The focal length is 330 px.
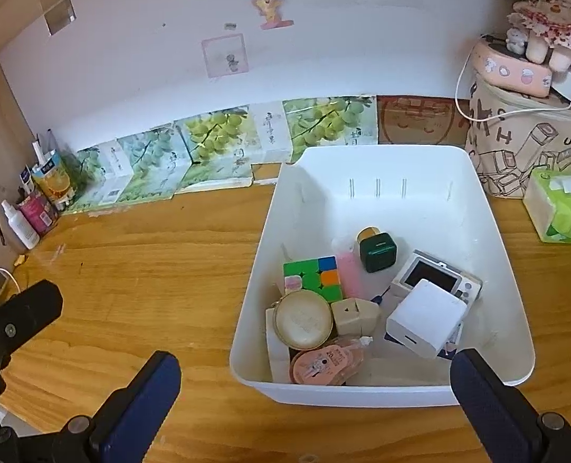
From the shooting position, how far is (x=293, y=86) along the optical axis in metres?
0.50

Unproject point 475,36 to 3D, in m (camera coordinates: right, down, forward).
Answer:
(0.280, -0.311, 0.373)

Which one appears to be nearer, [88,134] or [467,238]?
[467,238]

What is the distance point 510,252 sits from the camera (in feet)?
1.15

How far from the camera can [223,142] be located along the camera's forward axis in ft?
1.96

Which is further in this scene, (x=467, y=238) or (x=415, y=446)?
(x=467, y=238)

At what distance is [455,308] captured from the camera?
0.25 meters

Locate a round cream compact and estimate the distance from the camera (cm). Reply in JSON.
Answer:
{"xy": [303, 320], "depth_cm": 27.0}

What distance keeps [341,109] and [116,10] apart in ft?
1.45

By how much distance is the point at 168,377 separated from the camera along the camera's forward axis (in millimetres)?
94

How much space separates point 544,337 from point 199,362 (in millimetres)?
391

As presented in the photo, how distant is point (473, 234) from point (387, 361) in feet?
0.60

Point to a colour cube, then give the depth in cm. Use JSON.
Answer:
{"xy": [315, 275], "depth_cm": 31.8}

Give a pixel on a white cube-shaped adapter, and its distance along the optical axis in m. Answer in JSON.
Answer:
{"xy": [426, 316], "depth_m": 0.253}

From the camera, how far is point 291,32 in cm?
43.4

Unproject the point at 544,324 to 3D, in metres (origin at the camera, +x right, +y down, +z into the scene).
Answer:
(0.291, 0.100, 0.272)

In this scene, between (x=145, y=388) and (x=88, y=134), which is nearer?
(x=145, y=388)

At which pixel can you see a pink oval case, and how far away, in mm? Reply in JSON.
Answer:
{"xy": [510, 69], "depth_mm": 311}

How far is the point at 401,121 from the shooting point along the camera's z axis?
0.51 metres

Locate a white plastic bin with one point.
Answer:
(497, 224)

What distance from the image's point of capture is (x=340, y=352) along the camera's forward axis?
267 mm

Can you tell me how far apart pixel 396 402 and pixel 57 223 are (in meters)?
0.76

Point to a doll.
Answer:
(552, 19)
